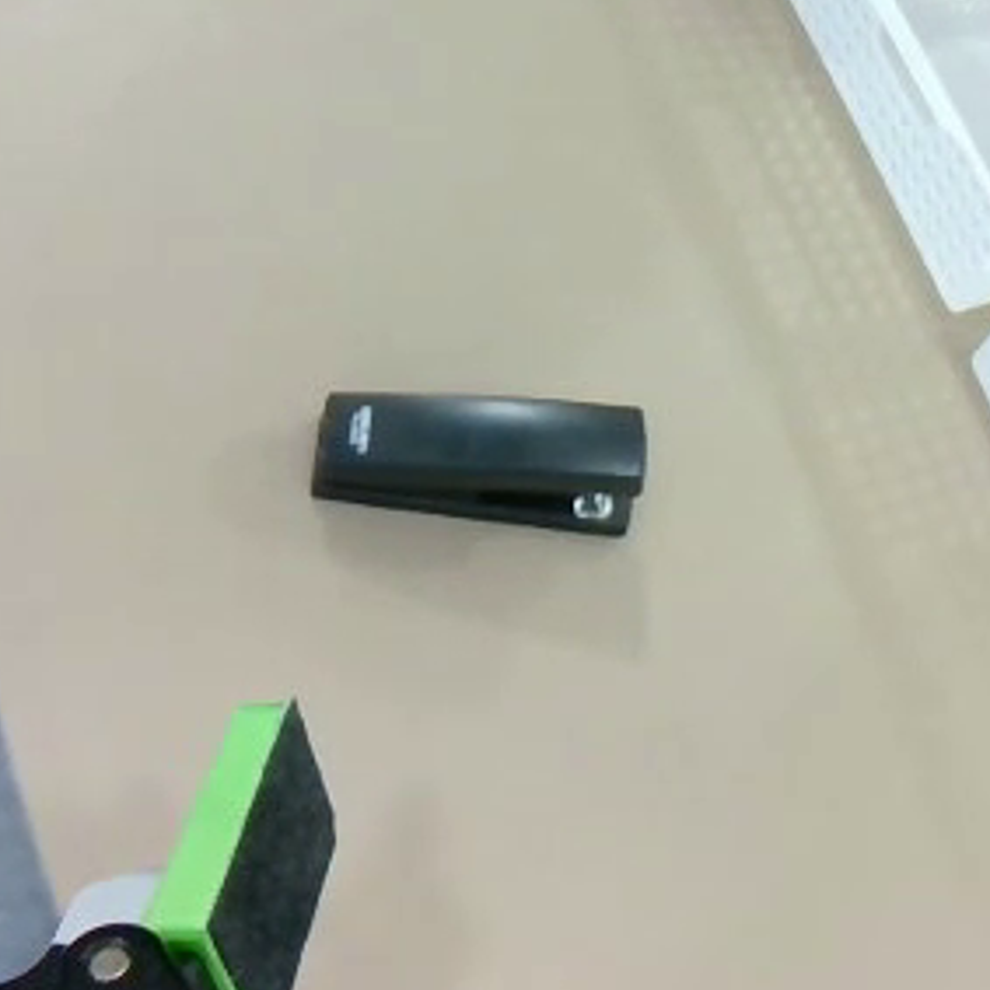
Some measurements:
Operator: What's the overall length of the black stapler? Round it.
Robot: 11 cm
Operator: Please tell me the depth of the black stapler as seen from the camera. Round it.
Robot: 43 cm
